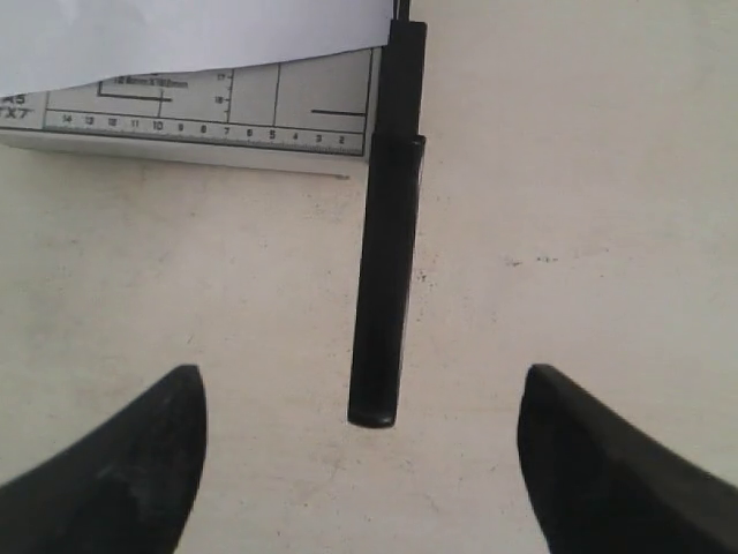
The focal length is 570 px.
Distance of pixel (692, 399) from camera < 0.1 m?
No

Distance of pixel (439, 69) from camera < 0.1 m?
No

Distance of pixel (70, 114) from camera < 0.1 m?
No

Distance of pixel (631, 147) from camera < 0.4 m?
Yes

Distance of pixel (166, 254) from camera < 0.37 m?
Yes

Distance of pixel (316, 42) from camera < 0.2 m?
No

